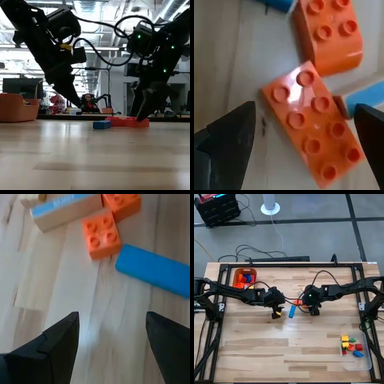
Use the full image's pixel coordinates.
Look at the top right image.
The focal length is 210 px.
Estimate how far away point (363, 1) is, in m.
0.147
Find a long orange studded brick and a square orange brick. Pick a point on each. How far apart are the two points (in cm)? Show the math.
Long orange studded brick: at (314, 126), depth: about 11.0 cm
Square orange brick: at (329, 31), depth: about 11.6 cm
Offset in the image plane: about 5.2 cm
Depth offset = 11.6 - 11.0 = 0.6 cm
Straight-line distance = sqrt(offset in the image plane^2 + depth offset^2) = sqrt(5.2^2 + 0.6^2) = 5.2 cm
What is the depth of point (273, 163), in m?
0.122
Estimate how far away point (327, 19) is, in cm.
11.9
